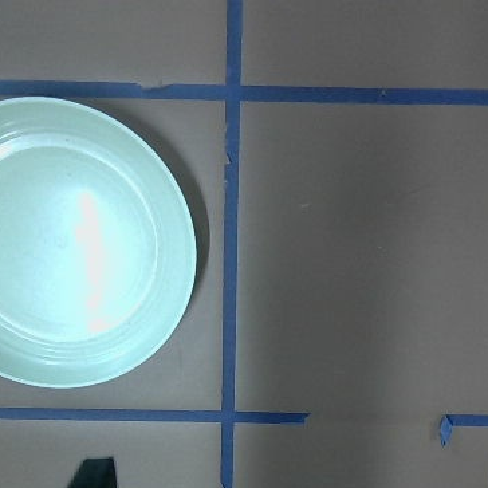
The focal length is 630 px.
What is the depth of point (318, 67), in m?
0.413
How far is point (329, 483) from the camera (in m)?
0.506
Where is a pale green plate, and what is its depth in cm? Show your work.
Pixel: (46, 240)
Opposite edges: (48, 98), (48, 388)
Span in pixels = 388 − 98 = 290 px
True span ≈ 19.9 cm
Distance from the camera = focal length × true span / span in pixels = 630 × 19.9 / 290 = 43.2 cm
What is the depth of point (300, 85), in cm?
41.7
